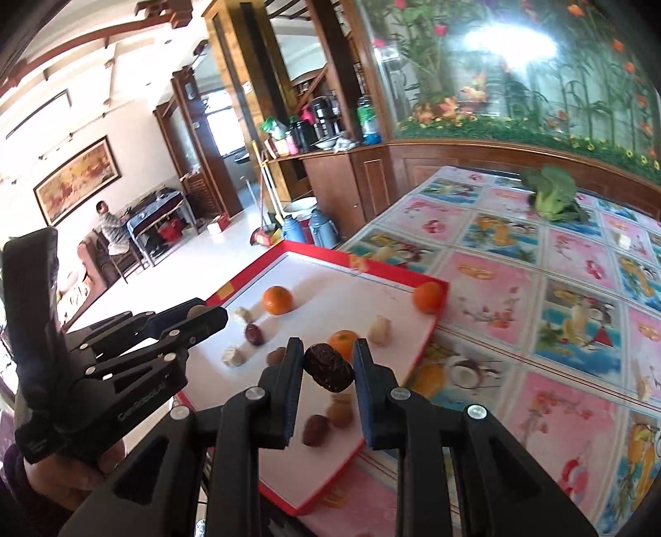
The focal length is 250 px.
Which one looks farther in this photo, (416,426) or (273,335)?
(273,335)

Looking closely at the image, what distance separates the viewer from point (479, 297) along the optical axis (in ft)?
0.846

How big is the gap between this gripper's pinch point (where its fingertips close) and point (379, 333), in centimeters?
11.2

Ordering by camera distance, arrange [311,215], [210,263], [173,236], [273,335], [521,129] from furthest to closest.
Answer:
[173,236], [210,263], [311,215], [521,129], [273,335]

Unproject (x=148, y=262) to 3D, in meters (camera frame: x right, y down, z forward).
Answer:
(-2.530, -0.237, 2.963)

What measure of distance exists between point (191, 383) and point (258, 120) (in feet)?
6.904

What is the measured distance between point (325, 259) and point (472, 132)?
48.43 inches

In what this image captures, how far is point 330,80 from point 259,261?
163.5cm

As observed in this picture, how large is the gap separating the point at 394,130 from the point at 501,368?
4.896 ft

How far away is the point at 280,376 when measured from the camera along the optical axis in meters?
0.089

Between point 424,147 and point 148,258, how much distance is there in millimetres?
3517

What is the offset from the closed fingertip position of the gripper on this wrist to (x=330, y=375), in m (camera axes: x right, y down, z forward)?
(0.000, 0.007, -0.019)

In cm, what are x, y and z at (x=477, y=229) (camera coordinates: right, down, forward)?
(24.9, -8.3, 36.3)

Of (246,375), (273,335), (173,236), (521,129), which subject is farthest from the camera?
(173,236)

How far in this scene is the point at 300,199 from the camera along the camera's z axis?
2121mm

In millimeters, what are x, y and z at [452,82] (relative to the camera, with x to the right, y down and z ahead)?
(639, -1005, 888)

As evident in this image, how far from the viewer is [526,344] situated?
189 millimetres

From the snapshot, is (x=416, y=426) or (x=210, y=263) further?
(x=210, y=263)

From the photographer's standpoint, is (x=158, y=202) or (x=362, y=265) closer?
(x=362, y=265)

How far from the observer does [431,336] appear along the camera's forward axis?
0.782 feet

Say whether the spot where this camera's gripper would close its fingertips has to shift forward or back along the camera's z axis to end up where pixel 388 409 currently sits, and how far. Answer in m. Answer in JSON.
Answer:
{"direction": "back", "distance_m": 0.055}

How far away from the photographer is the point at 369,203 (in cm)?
156.4

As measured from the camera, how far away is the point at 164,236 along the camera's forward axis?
10.994 ft

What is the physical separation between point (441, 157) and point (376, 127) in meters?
0.424

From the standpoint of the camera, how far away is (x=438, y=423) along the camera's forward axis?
66 mm

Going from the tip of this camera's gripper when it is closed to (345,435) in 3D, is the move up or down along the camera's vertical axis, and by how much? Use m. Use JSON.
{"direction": "down", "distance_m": 0.087}

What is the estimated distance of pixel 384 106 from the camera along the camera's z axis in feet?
3.961
